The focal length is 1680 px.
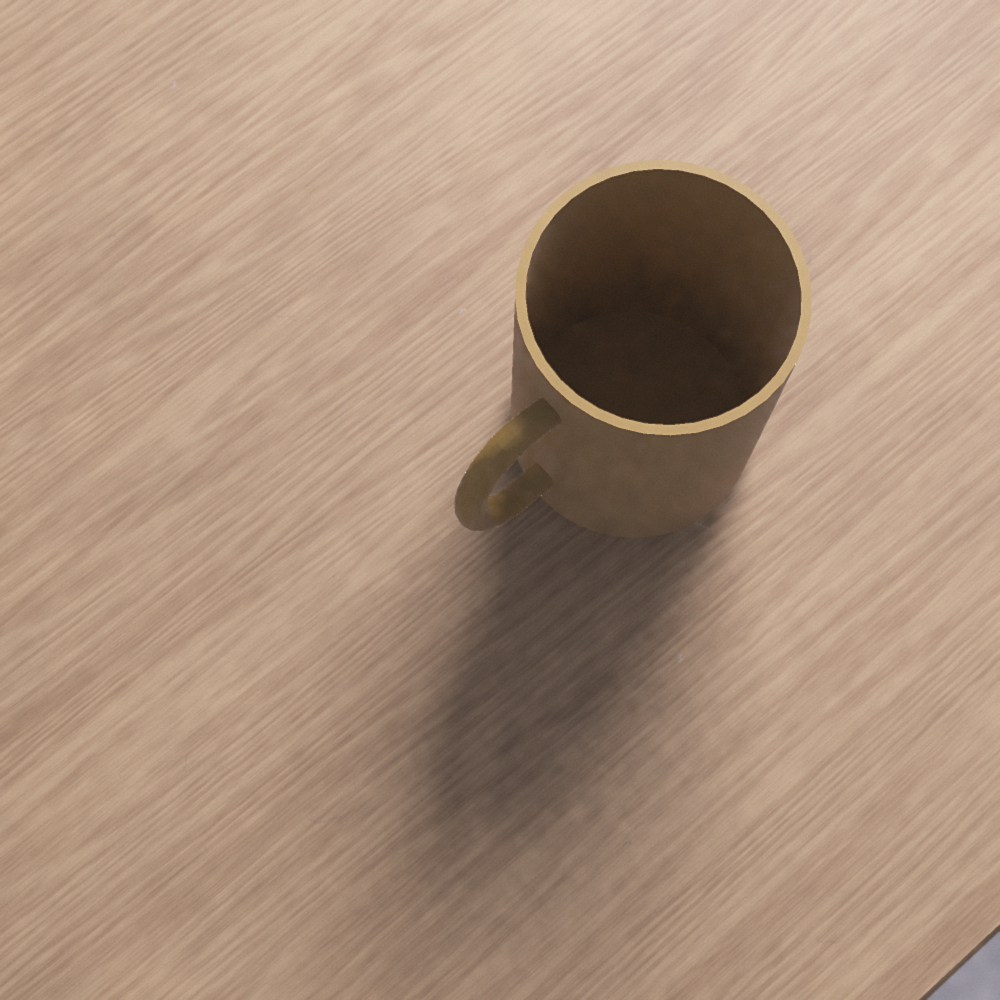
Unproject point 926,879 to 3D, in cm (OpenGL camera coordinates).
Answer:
(14.0, -12.5, -55.3)

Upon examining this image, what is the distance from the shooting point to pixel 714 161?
625mm

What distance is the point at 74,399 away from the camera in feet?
1.96

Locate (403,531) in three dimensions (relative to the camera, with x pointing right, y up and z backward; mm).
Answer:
(-33, -11, -585)

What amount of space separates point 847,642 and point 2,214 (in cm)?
34.0

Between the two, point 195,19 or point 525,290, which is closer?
point 525,290

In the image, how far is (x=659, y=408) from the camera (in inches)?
23.36

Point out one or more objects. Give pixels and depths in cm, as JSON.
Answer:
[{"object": "mug", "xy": [646, 343], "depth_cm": 60.0}]

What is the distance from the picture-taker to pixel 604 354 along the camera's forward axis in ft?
1.97

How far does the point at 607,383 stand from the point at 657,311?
0.03 metres

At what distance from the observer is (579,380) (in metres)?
0.60

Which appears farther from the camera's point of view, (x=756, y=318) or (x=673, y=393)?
(x=673, y=393)

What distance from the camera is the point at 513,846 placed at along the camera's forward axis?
555mm

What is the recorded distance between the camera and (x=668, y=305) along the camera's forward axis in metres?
0.59

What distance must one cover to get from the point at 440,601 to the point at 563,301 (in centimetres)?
11.1

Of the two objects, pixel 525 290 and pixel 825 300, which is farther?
pixel 825 300

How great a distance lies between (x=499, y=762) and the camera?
0.56m

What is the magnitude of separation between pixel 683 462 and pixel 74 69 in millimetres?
293
